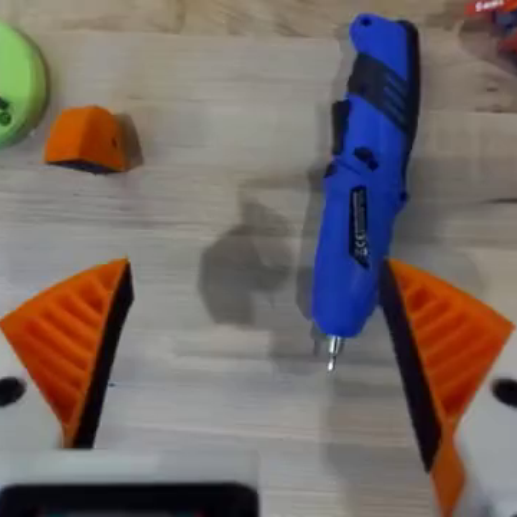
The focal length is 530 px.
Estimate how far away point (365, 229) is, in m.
0.32
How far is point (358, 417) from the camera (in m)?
0.38
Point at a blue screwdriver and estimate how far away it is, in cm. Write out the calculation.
Location: (375, 115)
Edge pixels: (325, 189), (405, 198)
Size in pixels = sqrt((405 - 325)**2 + (198 - 189)**2) = 81 px
Real size ~ 5.1 cm
Distance from the camera = focal length * real size / size in pixels = 530 * 5.1 / 81 = 33.4 cm
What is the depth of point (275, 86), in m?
0.36
